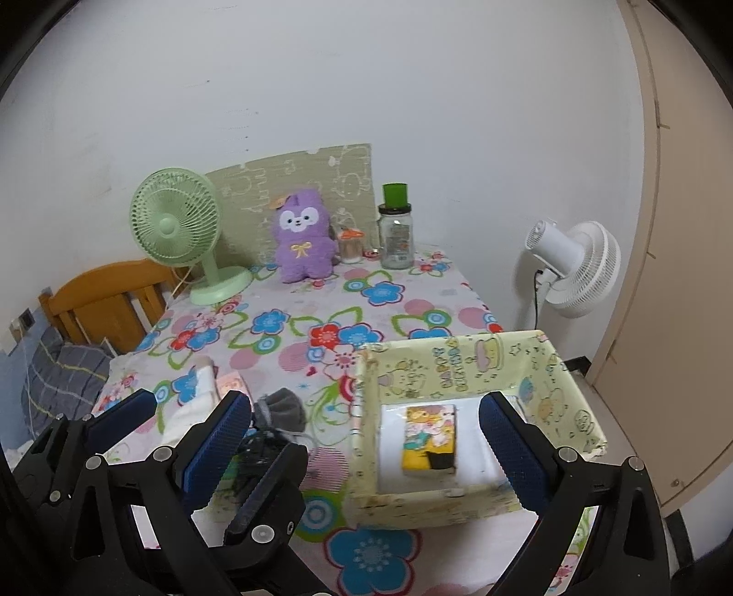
Input: At what distance from the camera does point <439, 291> appear?
Output: 52.9 cm
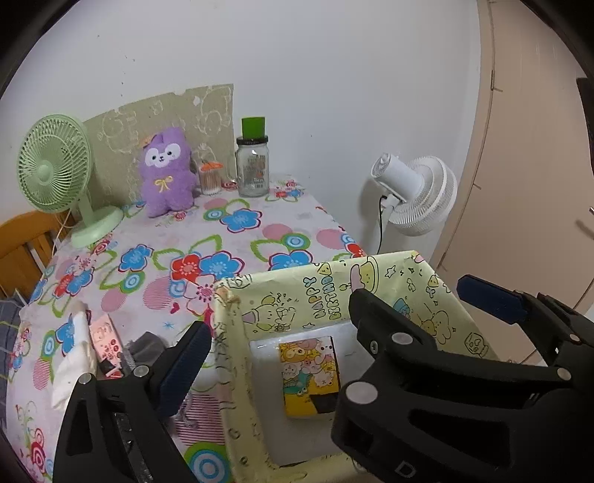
Input: At what distance from the camera does point <175, 106> appear?
Output: 41.6 cm
